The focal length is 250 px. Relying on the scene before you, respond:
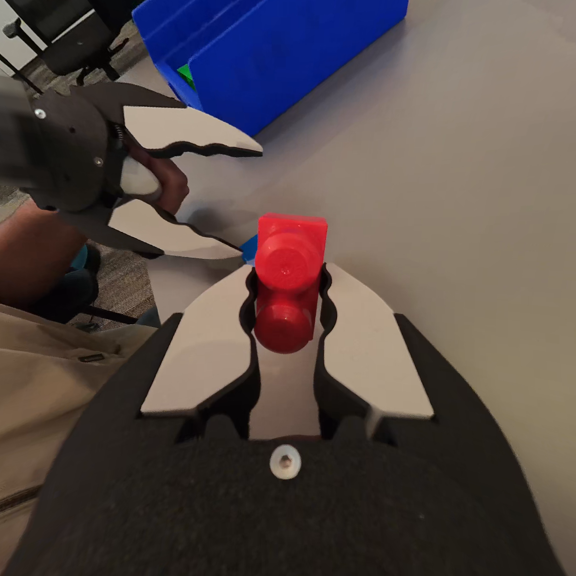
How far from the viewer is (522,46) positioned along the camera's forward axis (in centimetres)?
24.6

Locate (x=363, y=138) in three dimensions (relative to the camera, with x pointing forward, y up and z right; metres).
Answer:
(0.268, 0.159, 0.081)

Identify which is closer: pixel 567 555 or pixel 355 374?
pixel 355 374

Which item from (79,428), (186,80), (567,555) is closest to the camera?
(79,428)

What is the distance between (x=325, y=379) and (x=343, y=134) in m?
0.29

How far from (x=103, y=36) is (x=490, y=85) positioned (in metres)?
2.06

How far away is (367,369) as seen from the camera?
7.2 cm

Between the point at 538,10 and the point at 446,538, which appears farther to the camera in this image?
the point at 538,10

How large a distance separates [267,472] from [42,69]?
17.164ft

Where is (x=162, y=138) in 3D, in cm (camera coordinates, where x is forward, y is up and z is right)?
(17.3, 10.2, -8.5)

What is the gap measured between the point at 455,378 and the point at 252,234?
230mm

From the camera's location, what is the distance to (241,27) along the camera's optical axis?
0.756ft

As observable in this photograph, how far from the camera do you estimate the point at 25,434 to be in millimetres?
204

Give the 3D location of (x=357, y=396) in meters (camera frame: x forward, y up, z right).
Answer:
(0.065, -0.028, 0.018)

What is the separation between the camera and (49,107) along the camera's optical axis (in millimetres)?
161

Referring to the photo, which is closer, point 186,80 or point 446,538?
point 446,538

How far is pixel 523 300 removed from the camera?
0.17m

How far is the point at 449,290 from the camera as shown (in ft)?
0.62

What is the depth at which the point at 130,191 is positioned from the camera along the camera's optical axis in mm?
201

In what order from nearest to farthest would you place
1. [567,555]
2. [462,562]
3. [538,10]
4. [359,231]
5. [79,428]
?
1. [462,562]
2. [79,428]
3. [567,555]
4. [359,231]
5. [538,10]

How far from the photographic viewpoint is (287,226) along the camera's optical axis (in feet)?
0.37

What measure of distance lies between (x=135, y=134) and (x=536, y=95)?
335mm

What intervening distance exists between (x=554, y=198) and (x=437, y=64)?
19.7cm
